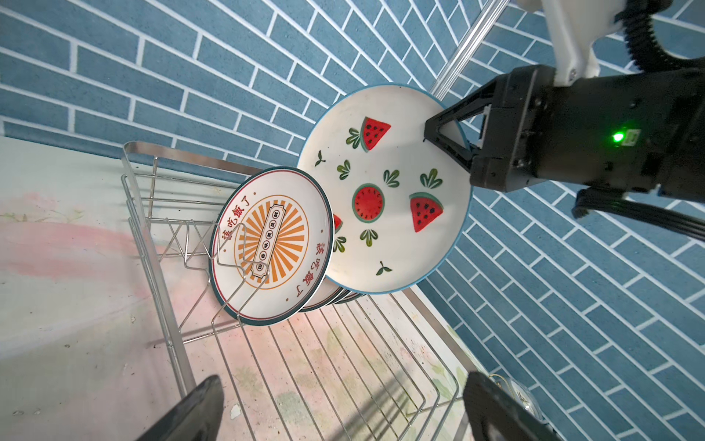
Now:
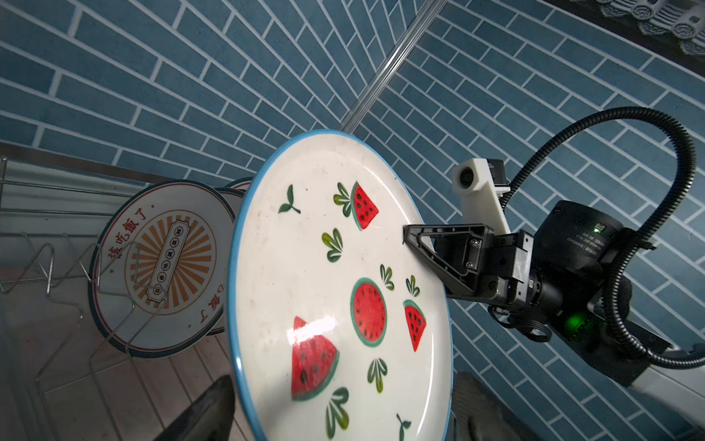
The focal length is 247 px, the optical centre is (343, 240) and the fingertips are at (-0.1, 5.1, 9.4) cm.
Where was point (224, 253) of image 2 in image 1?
[316, 233]
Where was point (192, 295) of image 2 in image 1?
[288, 272]
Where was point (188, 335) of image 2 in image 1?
[285, 308]
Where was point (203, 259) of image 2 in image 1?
[297, 239]
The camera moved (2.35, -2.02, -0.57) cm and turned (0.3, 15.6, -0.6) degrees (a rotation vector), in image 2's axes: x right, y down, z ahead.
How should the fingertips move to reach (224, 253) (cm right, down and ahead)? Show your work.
Match in image 1: (316, 233)
Lens distortion: small, but non-square pixels can throw off triangulation
Depth by eye ≈ 27.4 cm
Right of the camera = (x - centre x) * depth / focal length = (224 - 343) * 27.4 / 247 = -13.2 cm
Down from the camera = (y - centre y) * depth / focal length = (253 - 240) * 27.4 / 247 = 1.4 cm
From the fingertips = (right, down, depth) - fingertips = (-13.2, 1.4, 27.4) - (-0.1, 5.1, 9.4) = (-13.1, -3.7, 18.0) cm
Between the fingers? no
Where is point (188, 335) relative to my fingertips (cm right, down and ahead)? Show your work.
Match in image 1: (285, 308)
Lens distortion: small, but non-square pixels can throw off triangulation
Depth by eye ≈ 25.3 cm
Right of the camera ≈ -15.9 cm
Down from the camera ≈ 9.0 cm
From the fingertips = (right, down, depth) - fingertips = (-15.9, 9.0, 25.3) - (-0.1, 5.1, 9.4) = (-15.8, 3.9, 15.9) cm
Between the fingers? no
